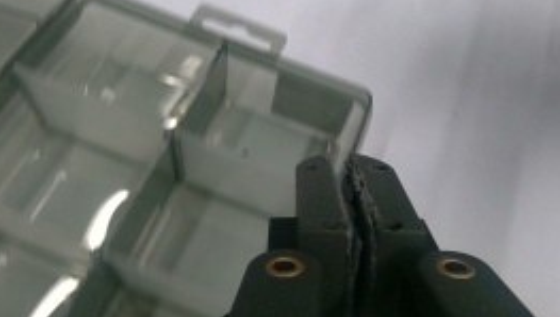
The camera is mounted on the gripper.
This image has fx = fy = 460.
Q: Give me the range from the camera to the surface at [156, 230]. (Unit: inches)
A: It's 7.6 in away.
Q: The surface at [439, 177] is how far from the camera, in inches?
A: The surface at [439, 177] sits about 8.7 in away.
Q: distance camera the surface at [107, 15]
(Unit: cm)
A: Its depth is about 20.4 cm.
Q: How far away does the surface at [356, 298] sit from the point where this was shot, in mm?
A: It's about 80 mm away.
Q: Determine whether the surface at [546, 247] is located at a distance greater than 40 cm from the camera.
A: no
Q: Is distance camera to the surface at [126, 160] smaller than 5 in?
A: no
